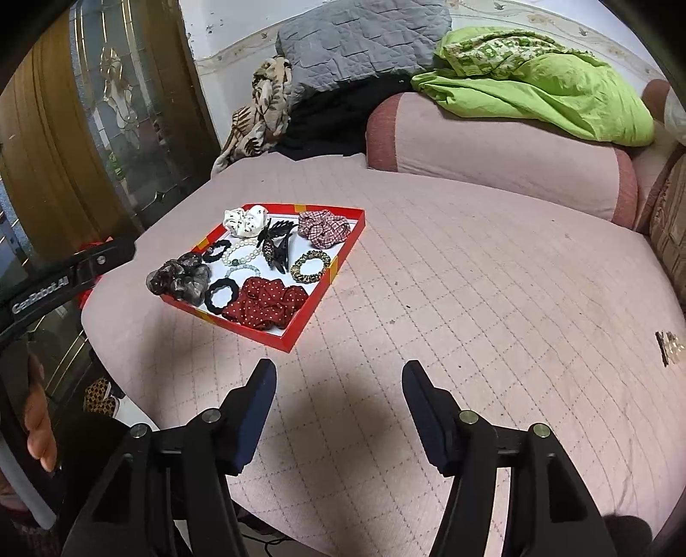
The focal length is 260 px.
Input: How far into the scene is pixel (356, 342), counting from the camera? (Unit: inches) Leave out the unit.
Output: 11.0
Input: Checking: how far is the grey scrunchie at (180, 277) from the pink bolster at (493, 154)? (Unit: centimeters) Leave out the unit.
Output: 67.8
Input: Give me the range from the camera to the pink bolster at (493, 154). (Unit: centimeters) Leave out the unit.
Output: 47.6
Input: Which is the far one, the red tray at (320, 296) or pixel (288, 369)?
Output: red tray at (320, 296)
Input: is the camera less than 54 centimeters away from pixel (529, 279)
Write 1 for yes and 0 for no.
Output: 1
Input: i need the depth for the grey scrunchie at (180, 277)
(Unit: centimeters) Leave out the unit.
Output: 32.4
